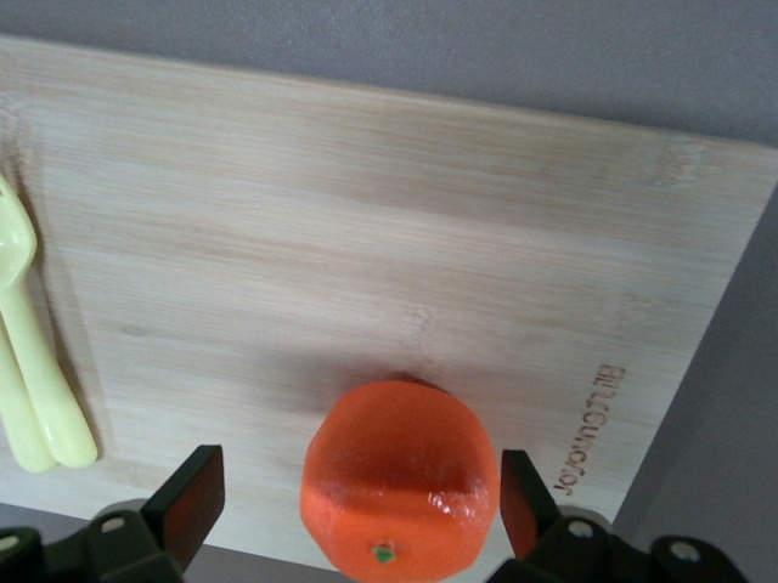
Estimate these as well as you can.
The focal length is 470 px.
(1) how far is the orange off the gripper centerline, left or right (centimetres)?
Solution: 1.3 cm right
